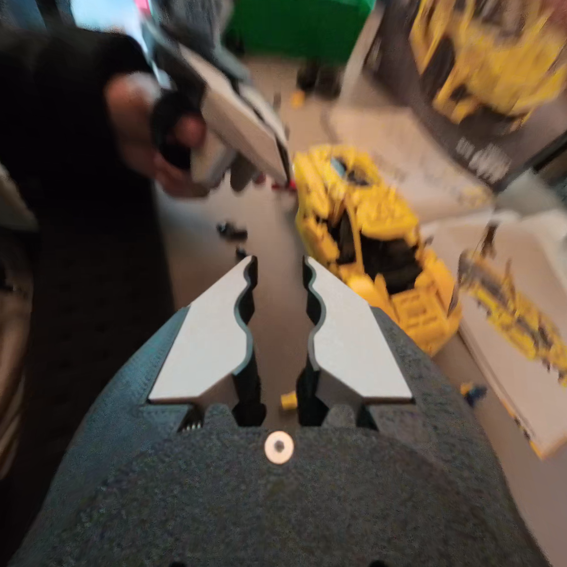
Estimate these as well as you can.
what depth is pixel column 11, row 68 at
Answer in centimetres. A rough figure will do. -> 18 centimetres
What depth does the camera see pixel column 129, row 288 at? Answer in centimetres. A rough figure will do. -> 20 centimetres
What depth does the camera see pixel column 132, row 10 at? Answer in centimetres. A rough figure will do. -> 44 centimetres
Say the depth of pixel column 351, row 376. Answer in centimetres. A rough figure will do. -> 7 centimetres
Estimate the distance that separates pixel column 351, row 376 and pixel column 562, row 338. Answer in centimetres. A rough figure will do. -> 40 centimetres
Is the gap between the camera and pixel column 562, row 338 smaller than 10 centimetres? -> no
